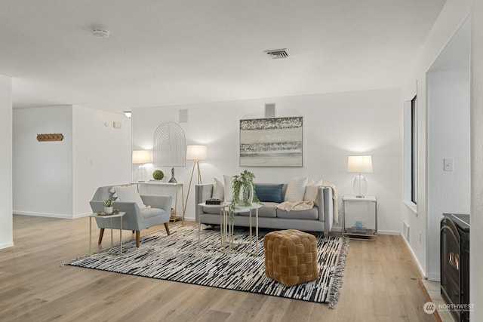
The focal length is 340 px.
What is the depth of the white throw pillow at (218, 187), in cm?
609.0
